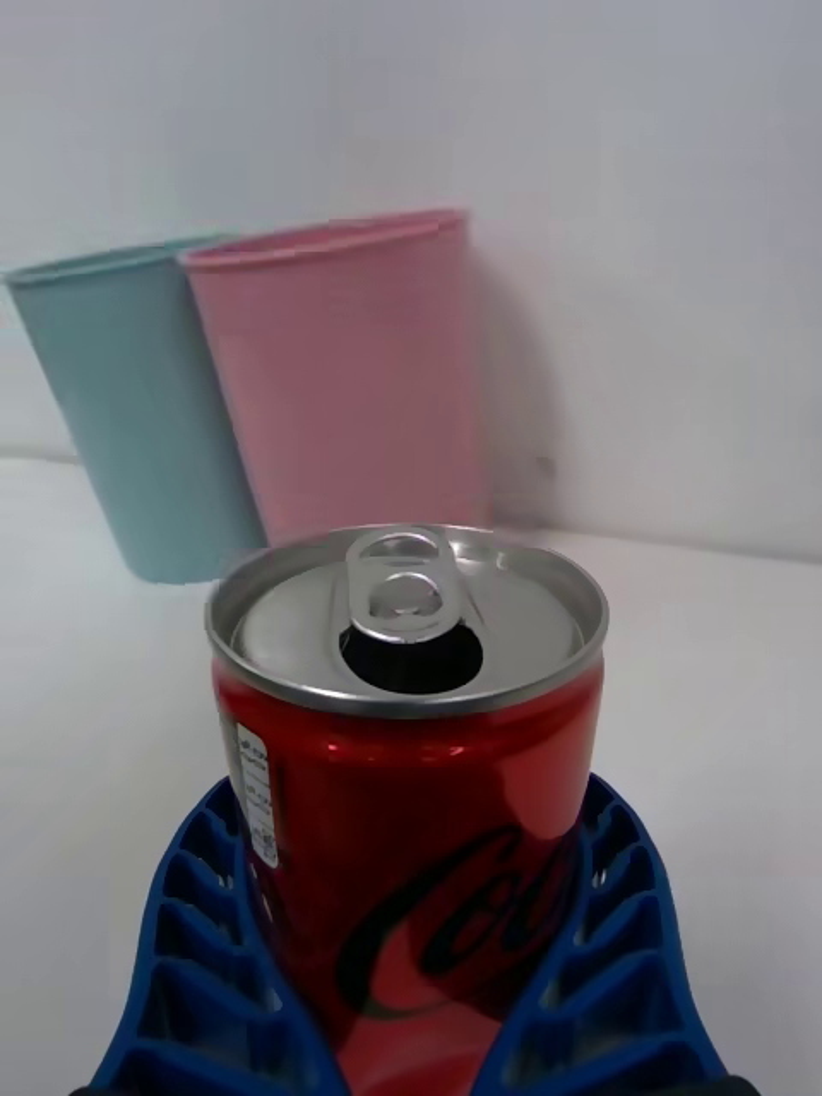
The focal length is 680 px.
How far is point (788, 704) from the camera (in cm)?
32.3
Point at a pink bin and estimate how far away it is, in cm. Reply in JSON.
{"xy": [334, 374], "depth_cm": 33.8}
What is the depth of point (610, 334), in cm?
41.6
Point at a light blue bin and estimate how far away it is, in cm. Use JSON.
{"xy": [129, 360], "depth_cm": 41.2}
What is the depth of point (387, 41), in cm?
39.3
